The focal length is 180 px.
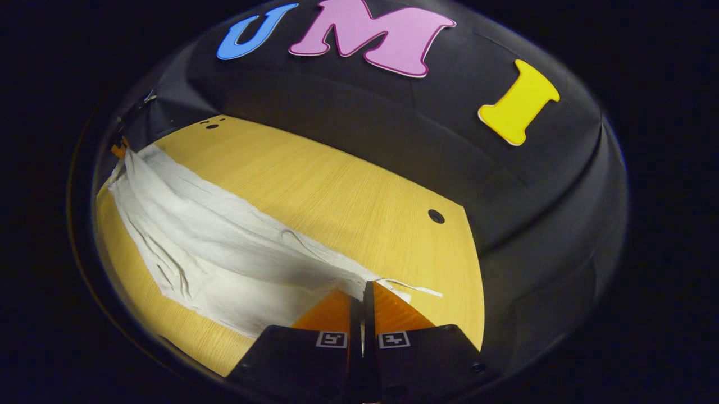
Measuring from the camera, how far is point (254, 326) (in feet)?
0.461

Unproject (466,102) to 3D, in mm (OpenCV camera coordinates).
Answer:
(263, -293, 314)

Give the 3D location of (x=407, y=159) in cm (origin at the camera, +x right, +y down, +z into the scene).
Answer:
(14.4, -16.5, 52.0)

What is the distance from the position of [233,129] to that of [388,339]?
2.516 feet

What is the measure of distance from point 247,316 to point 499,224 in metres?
0.812

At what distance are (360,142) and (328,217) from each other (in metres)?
0.307

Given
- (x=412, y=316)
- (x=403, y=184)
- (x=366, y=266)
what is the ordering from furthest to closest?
(x=403, y=184), (x=366, y=266), (x=412, y=316)

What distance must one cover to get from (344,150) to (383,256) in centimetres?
41.2

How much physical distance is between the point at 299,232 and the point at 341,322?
0.229 meters

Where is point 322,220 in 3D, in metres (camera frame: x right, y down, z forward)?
(-0.073, 0.031, 0.333)

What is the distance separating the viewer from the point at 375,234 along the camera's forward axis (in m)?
0.355

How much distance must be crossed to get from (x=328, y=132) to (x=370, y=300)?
21.34 inches

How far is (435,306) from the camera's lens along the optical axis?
0.840ft

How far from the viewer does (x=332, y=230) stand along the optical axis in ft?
1.063

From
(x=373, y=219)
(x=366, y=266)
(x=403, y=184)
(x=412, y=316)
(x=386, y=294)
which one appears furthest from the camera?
(x=403, y=184)

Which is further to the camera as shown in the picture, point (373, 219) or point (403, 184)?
point (403, 184)

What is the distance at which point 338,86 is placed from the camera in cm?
37.8

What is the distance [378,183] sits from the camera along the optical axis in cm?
51.9

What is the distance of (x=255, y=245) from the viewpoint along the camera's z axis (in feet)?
0.742

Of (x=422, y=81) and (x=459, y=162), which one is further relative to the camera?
(x=459, y=162)

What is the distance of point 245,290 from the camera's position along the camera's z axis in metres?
0.172

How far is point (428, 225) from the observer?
1.451 feet

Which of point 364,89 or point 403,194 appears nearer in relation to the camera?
point 364,89
